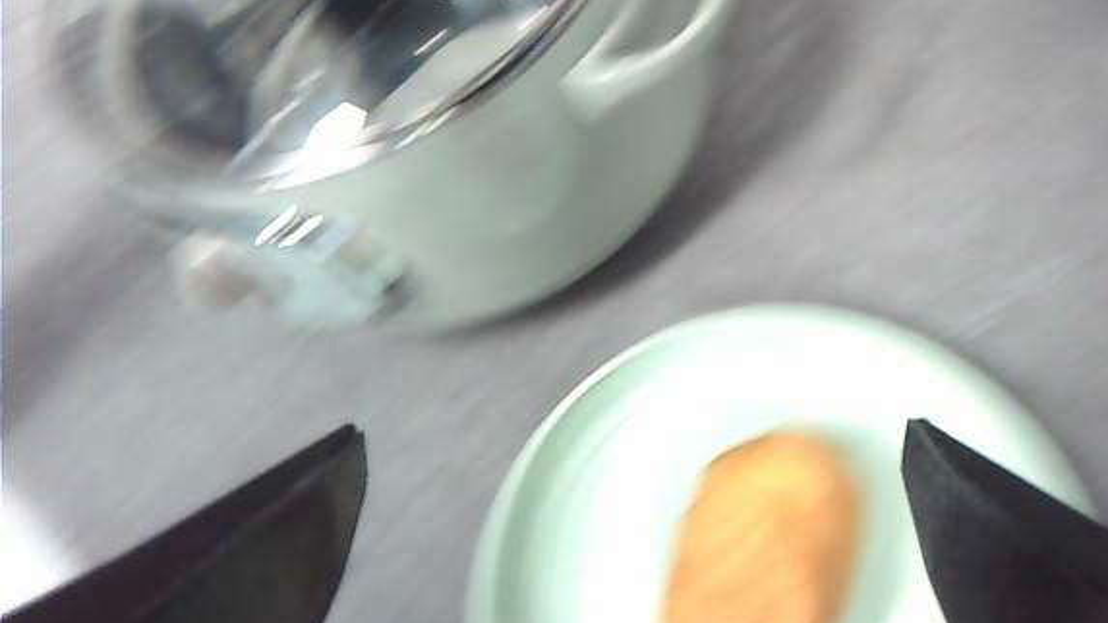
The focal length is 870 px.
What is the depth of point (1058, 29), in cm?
38.2
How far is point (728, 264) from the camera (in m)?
0.369
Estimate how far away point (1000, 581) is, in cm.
9.8
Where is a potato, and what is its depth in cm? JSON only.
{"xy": [766, 544], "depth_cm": 25.7}
